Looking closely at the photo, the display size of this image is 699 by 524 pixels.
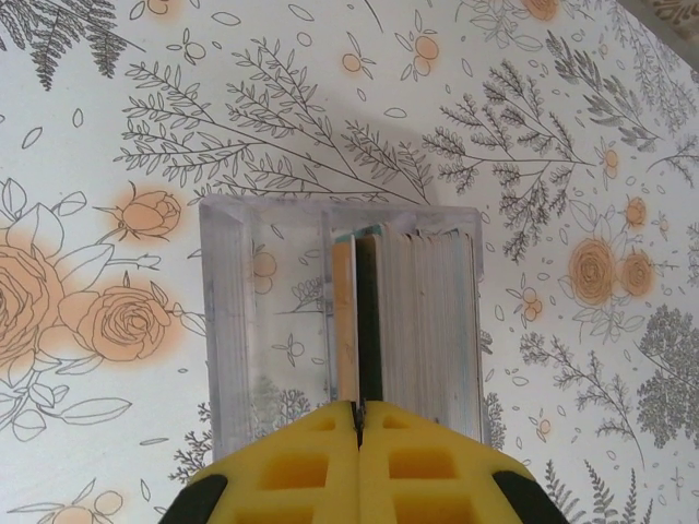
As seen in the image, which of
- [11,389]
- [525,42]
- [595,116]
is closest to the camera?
[11,389]

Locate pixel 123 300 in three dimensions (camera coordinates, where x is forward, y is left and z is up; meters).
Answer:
(0.149, 0.080, -0.014)

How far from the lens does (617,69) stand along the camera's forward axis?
26.4 cm

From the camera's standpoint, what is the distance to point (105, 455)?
0.14 meters

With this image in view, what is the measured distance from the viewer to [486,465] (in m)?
0.06

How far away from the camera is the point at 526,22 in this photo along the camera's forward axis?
0.23 m

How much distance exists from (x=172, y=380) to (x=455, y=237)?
11.2cm

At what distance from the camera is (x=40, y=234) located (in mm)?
139

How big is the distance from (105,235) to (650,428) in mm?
320

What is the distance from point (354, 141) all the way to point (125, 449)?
5.85 inches

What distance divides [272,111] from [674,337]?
11.43 inches

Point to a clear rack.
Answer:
[235, 329]

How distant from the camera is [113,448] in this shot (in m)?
0.15

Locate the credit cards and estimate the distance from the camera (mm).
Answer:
(350, 307), 108 mm

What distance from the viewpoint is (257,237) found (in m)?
0.17

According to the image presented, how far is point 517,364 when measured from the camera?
0.22 metres

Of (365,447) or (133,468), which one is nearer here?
(365,447)

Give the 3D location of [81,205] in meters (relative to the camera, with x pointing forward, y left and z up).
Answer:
(0.144, 0.093, 0.019)

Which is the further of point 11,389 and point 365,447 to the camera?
point 11,389
